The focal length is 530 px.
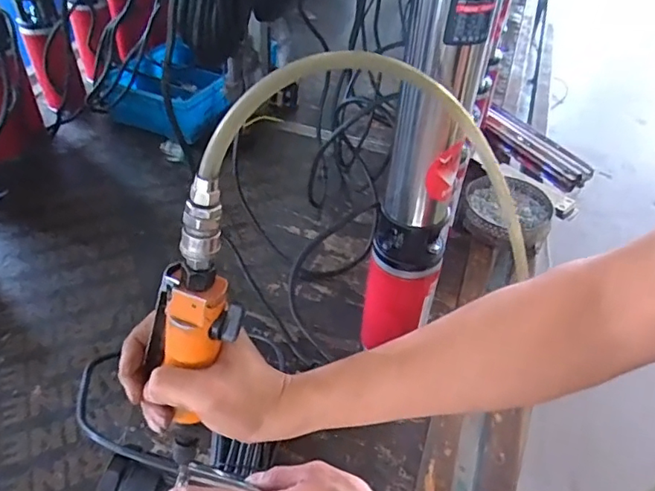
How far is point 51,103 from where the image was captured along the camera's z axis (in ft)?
3.46

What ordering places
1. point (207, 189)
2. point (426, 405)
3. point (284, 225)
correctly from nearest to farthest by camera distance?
point (207, 189) < point (426, 405) < point (284, 225)

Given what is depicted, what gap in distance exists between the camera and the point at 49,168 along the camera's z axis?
921 millimetres

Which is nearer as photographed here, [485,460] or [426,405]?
[426,405]

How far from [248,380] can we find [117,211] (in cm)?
59.6

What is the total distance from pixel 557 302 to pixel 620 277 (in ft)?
0.14

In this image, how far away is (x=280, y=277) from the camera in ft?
2.53

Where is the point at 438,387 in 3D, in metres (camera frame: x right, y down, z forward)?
(0.079, 0.102, 0.377)

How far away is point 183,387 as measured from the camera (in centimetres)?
33.6

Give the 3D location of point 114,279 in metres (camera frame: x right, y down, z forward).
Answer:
(-0.302, 0.048, 0.749)

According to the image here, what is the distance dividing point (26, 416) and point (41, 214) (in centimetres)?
38.4

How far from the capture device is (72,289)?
72.8cm

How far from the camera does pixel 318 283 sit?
29.91 inches

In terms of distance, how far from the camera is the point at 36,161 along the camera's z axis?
90.8 centimetres

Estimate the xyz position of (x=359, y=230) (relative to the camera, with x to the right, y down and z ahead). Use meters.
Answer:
(0.053, -0.025, 0.855)

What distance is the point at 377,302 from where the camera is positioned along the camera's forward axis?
0.59m

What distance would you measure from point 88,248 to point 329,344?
39.5 centimetres

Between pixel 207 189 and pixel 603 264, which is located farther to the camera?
pixel 603 264

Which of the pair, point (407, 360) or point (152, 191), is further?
point (152, 191)

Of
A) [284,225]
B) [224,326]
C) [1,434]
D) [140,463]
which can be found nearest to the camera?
[224,326]

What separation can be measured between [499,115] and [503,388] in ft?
2.81

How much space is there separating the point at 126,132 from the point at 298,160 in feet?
1.10

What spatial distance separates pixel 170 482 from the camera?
1.480 ft
